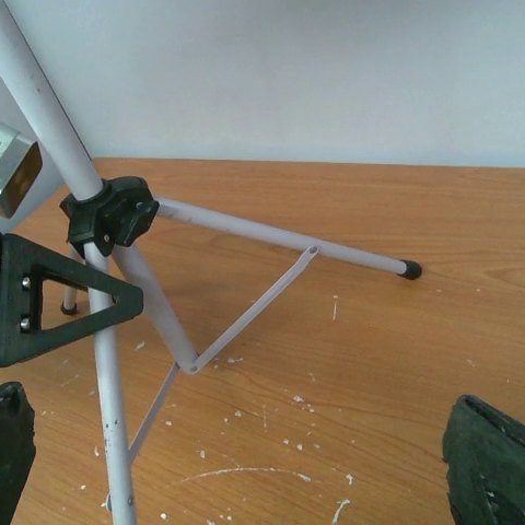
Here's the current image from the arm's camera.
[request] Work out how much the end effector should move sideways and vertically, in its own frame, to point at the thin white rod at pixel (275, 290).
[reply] Move the gripper 0.029 metres right and 0.117 metres down.
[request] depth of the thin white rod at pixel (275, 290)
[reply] About 0.362 metres from the camera.
